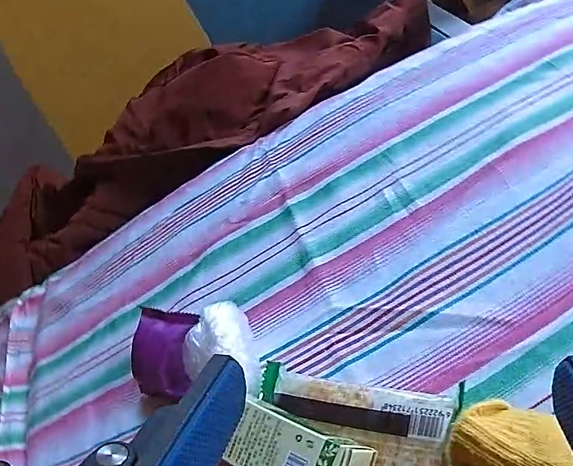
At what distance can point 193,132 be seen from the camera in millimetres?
503

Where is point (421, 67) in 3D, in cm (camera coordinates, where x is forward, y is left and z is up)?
(36.7, -11.1, 14.3)

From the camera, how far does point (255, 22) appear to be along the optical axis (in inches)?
32.13

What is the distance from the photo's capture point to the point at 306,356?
10.04 inches

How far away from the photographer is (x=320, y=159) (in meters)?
0.353

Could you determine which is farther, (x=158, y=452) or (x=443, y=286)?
(x=443, y=286)

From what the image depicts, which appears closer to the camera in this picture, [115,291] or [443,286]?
[443,286]

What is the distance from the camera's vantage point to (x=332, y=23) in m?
0.827

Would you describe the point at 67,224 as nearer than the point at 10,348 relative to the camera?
No

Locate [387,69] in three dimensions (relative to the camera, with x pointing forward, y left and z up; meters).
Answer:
(0.389, -0.086, 0.146)

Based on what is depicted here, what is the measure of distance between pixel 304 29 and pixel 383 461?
0.812m

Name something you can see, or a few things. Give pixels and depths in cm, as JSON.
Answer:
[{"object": "snack bar", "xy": [363, 402], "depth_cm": 19.7}, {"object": "green box", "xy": [303, 459], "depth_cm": 16.6}, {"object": "purple pouch", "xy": [160, 353], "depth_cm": 27.0}]

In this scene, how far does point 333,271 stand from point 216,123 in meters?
0.281

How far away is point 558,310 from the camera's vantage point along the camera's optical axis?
194mm

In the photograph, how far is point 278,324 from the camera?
0.279 meters

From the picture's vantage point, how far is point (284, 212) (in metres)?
0.336

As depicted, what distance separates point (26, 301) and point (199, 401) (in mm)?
472

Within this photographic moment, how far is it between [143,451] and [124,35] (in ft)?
2.890
